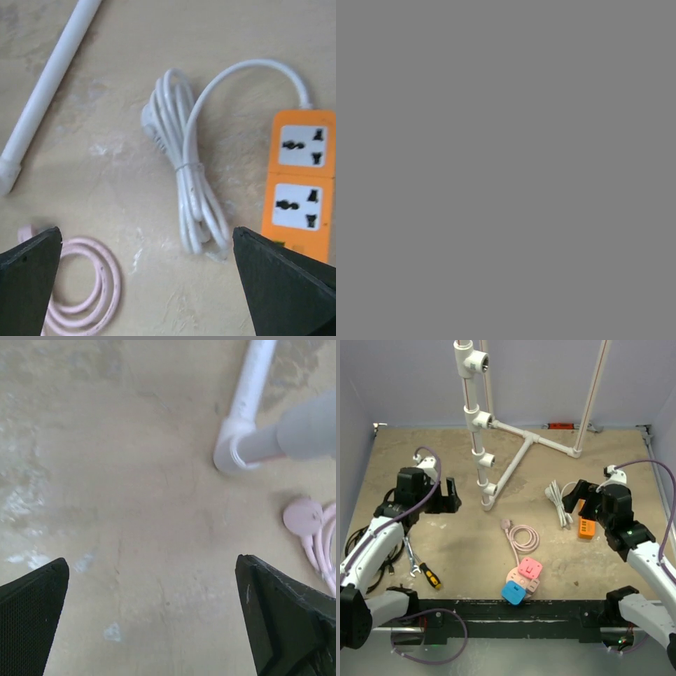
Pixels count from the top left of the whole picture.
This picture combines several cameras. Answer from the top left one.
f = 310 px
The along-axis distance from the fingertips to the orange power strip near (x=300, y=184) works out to 8 cm.
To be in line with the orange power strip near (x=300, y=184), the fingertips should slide 12 cm to the right.
